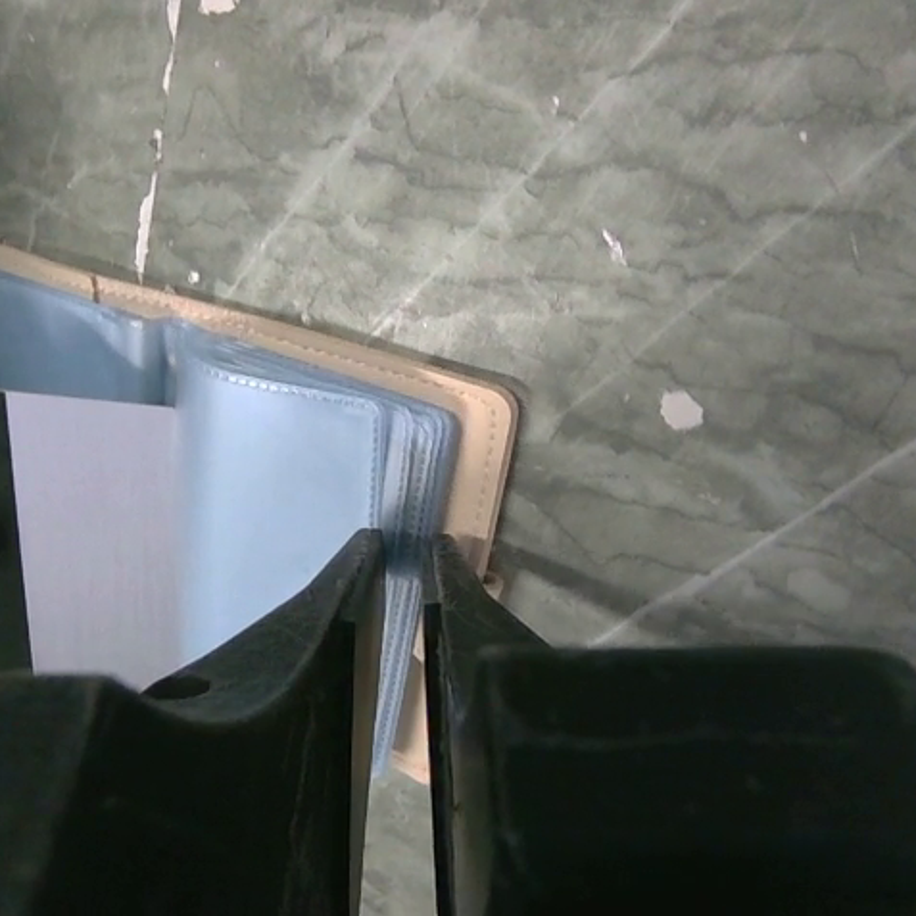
- What depth does the camera see the tan cover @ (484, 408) at?
- 14.4 centimeters
- Tell me if the tan cover is further right than the fingers. Write 1 for yes and 0 for no.
- 1
